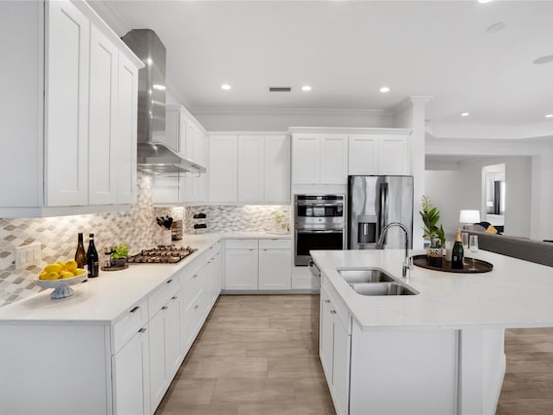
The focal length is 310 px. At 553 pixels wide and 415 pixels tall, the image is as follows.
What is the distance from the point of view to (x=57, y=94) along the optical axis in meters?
1.44

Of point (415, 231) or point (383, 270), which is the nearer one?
point (383, 270)

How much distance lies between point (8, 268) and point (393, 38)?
3.38 meters

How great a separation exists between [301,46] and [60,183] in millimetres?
2481

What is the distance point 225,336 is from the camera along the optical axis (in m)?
3.24

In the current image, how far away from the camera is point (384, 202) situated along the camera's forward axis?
4.40 meters

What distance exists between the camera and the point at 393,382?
1.65 m

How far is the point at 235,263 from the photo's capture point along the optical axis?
15.0 feet

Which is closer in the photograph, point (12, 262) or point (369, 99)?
point (12, 262)

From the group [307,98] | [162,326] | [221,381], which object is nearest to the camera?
[162,326]

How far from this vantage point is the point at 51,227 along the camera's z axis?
1.90 metres

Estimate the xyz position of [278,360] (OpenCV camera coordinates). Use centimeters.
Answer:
(2, 138, 276)

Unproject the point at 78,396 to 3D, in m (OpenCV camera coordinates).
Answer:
(-0.94, 0.89, 1.45)

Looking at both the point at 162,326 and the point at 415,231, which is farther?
the point at 415,231

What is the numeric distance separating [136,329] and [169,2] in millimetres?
2345

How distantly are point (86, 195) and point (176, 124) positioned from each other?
206cm

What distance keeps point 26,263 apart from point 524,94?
609 cm

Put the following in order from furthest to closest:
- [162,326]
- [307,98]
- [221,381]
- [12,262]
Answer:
[307,98] > [221,381] > [162,326] > [12,262]

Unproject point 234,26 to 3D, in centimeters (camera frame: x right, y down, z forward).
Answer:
(-37, -158, 269)

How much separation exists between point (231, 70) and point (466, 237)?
2.99m

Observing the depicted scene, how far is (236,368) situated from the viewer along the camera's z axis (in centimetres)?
264

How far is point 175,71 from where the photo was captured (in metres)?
3.63

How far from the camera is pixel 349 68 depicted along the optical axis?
3.52 m
